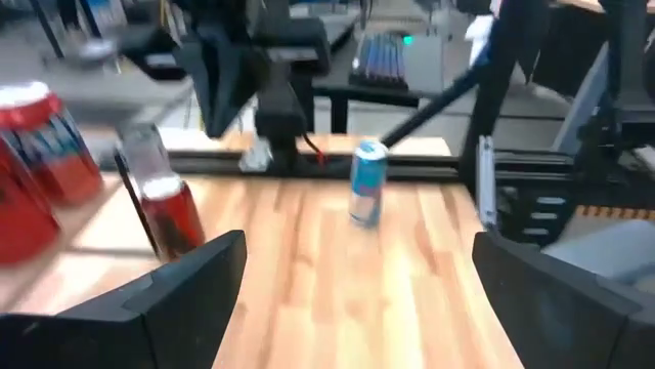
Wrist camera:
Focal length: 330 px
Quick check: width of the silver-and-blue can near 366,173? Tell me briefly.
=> Maybe 1.9 inches.
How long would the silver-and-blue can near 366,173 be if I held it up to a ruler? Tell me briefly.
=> Approximately 5.5 inches.
